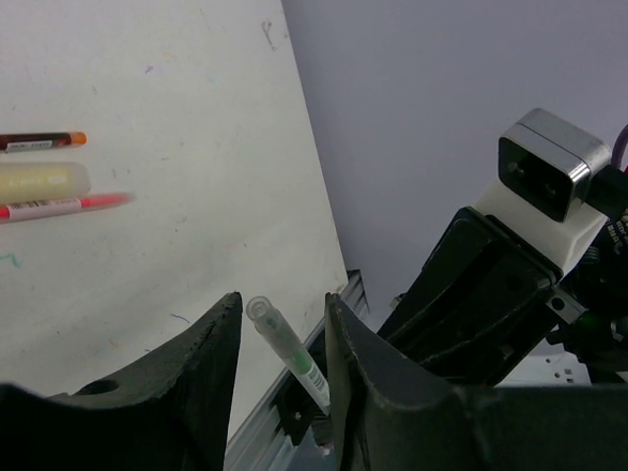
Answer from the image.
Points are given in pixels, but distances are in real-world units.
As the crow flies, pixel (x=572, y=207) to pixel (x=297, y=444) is 16.9 in.
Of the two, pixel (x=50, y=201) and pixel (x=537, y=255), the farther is pixel (x=50, y=201).
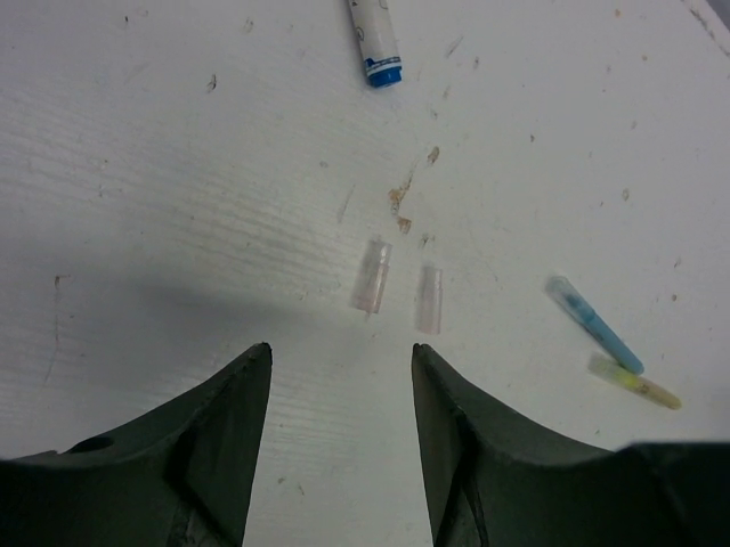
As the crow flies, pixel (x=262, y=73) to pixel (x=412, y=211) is 3.6 in.
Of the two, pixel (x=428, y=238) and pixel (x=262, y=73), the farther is pixel (x=428, y=238).
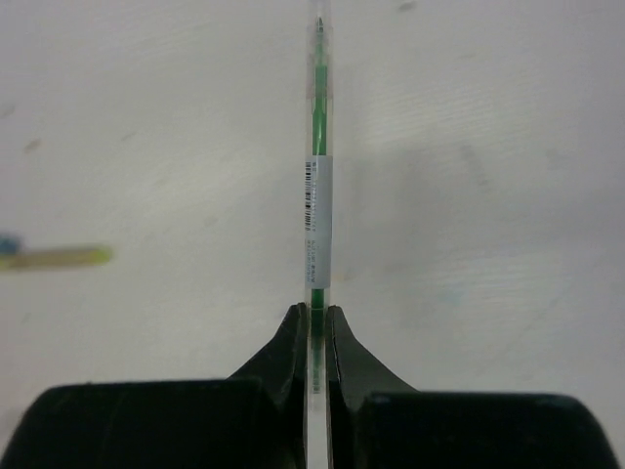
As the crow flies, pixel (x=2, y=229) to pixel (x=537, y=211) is 14.1 in.
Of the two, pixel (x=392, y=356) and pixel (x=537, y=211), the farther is pixel (x=392, y=356).
